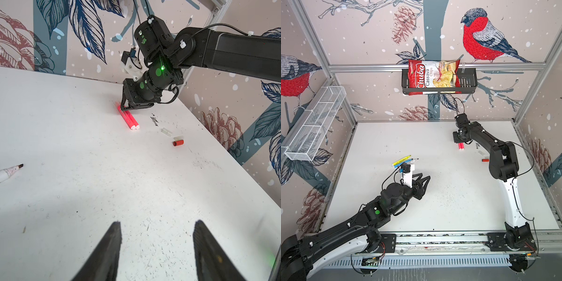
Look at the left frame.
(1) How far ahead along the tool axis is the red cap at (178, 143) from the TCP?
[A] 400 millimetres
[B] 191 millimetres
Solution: A
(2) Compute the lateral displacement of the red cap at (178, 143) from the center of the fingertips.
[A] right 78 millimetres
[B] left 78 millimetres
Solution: A
